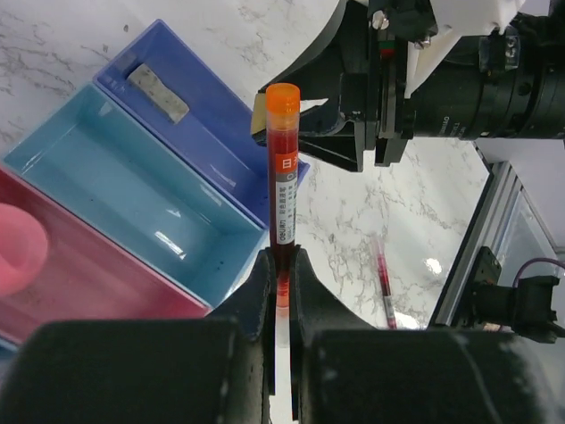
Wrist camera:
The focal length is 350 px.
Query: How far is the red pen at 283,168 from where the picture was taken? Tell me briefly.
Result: Depth: 4.1 inches.
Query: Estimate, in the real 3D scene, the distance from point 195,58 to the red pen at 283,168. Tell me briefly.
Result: It comes to 8.2 inches.
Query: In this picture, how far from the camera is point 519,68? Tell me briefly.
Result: It's 6.4 inches away.
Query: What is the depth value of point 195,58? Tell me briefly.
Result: Approximately 10.7 inches.
